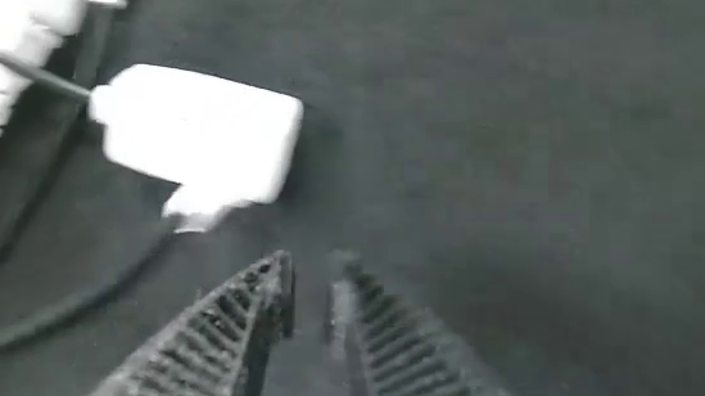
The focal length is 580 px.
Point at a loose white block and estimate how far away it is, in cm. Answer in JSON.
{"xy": [203, 135], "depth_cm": 15.7}
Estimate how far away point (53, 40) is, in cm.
18.3
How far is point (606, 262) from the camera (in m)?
0.180
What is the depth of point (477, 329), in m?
0.179
